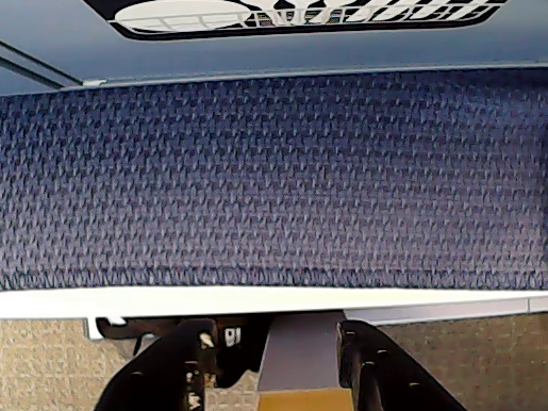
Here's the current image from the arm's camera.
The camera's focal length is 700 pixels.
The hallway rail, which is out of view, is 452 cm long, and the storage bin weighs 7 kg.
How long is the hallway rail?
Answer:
The hallway rail is 452 cm long.
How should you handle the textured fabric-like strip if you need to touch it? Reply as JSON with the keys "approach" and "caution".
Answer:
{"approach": "press or pinch it gently with the fingertips", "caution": "avoid snagging or pulling the woven surface"}
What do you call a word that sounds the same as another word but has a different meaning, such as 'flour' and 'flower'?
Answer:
Such a word is called a homophone.
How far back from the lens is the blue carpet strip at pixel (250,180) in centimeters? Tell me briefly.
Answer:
Somewhere near 24.7 centimeters.
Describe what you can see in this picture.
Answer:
A wide blue-grey woven-looking strip runs across the view, with a black-and-white patterned item on a bluish surface above it, and dark gripper fingers and a tan speckled surface below.
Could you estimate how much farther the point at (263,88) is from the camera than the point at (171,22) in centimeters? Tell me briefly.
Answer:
5.2 centimeters farther.
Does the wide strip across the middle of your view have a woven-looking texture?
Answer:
Yes, it has a woven-looking texture.
